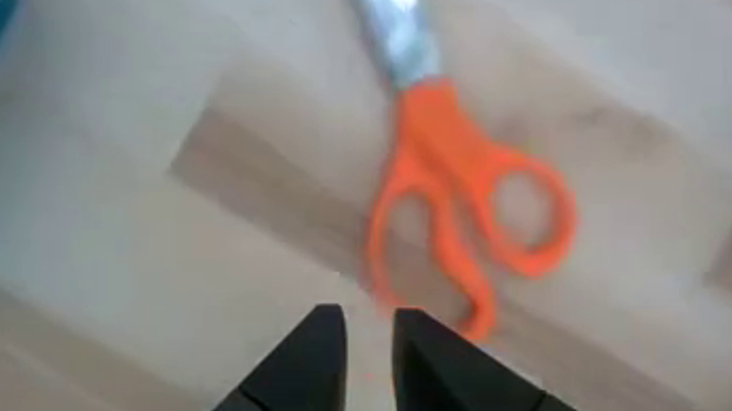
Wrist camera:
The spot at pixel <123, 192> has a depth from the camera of 18.9cm.
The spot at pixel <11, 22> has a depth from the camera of 17.8cm.
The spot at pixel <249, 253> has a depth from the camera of 19.7cm.
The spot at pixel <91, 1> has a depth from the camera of 18.2cm.
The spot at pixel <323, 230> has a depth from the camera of 20.0cm.
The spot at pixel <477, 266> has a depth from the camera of 20.9cm.
